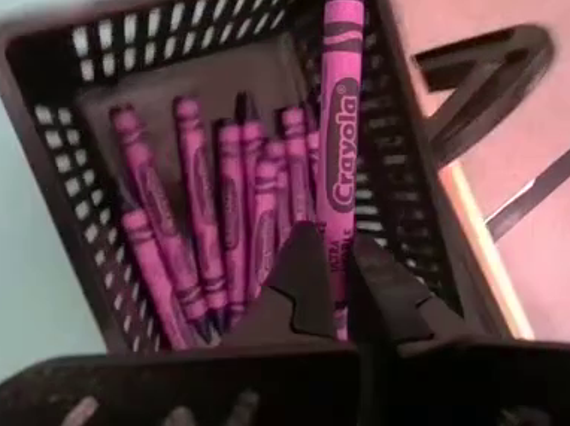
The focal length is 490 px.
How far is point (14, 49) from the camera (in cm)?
11.2
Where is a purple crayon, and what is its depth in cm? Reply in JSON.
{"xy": [339, 140], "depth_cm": 9.6}
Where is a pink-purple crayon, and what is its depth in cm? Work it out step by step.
Position in the image: (193, 145)
Endpoints: (186, 98), (218, 326)
Size in the image = √((218 − 186)² + (326 − 98)²) = 230 px
Physical size ≈ 8.4 cm
Depth = focal length × physical size ÷ size in the image = 490 × 8.4 ÷ 230 = 17.9 cm
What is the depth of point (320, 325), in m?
0.066
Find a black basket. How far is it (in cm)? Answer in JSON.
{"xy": [214, 36], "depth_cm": 16.2}
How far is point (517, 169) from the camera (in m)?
1.294
